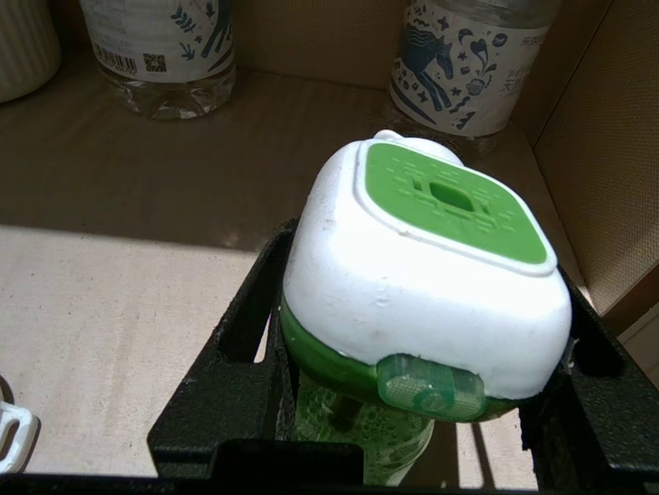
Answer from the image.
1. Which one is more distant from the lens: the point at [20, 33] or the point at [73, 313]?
The point at [20, 33] sits farther back.
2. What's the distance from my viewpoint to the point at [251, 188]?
21.4 cm or so.
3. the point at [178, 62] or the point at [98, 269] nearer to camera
the point at [98, 269]
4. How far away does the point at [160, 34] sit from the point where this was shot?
Around 20.1 cm.
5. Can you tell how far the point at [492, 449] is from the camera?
Estimated at 14.2 cm.
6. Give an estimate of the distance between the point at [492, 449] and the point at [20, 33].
Looks like 27.2 cm.
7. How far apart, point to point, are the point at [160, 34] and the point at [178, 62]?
About 1.5 cm apart.
